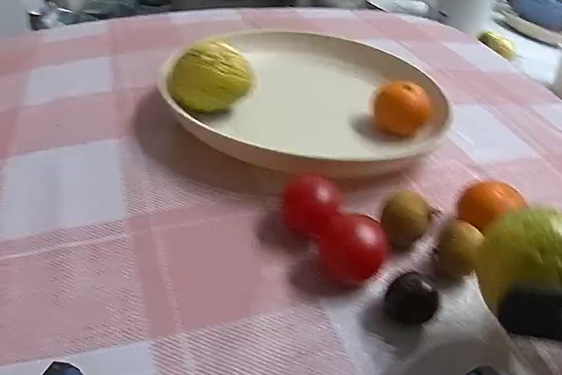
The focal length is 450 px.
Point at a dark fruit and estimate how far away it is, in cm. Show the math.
Position in the image: (412, 298)
Edges: (400, 322), (424, 275)
Span in pixels = √((424 - 400)² + (322 - 275)²) = 53 px
True span ≈ 2.6 cm
Distance from the camera = focal length · true span / span in pixels = 450 · 2.6 / 53 = 22.1 cm
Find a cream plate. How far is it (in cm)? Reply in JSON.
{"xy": [306, 117], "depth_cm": 34.9}
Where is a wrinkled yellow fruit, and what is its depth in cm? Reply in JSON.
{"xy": [213, 74], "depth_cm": 30.7}
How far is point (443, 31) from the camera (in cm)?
61.2
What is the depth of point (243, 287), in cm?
22.7
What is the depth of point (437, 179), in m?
0.31
